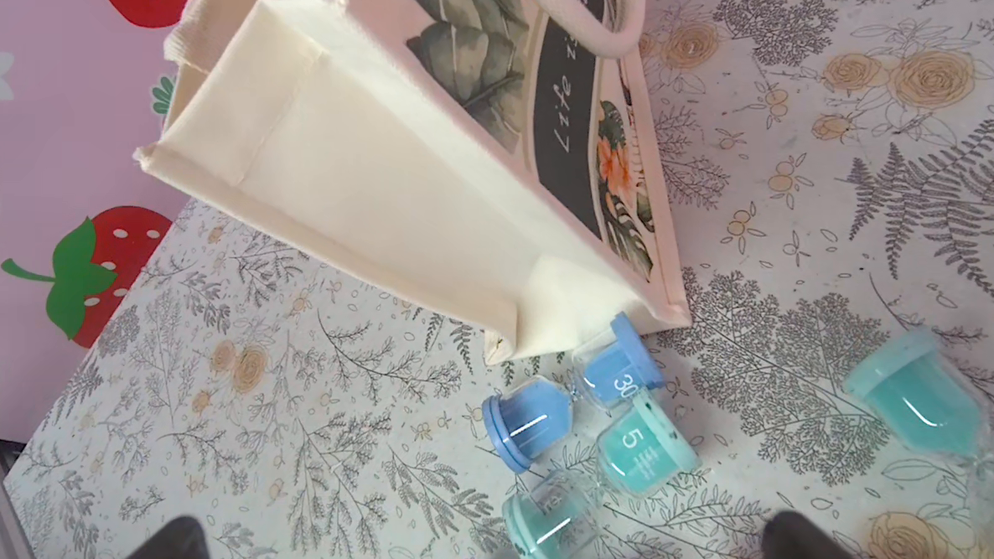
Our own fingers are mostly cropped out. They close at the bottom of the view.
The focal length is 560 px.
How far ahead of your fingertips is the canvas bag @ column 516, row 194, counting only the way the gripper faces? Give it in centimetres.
14.2 cm

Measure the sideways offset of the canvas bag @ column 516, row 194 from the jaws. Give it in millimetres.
right: 12 mm

